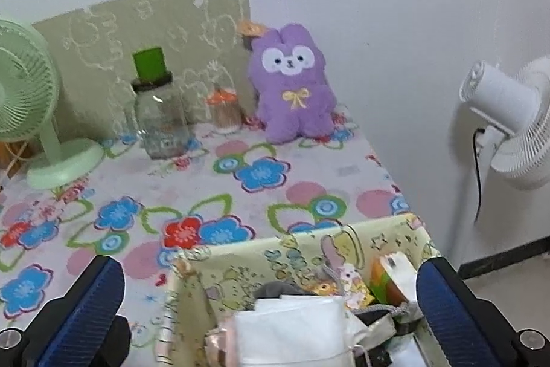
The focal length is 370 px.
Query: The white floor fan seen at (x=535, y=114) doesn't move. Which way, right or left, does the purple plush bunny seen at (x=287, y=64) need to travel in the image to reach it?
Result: right
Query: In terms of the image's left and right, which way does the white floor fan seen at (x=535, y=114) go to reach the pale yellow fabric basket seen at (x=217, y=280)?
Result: left
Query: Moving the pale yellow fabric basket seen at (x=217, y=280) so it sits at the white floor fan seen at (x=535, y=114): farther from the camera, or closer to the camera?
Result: farther
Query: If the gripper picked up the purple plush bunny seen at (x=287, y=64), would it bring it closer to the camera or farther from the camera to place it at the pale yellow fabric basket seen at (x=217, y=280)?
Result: closer
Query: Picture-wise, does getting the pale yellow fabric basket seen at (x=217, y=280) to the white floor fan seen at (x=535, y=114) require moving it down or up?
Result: up
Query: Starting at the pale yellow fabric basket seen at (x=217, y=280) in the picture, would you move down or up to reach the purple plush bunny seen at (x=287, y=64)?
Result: up
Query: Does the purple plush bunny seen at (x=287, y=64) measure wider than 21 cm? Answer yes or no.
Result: No.
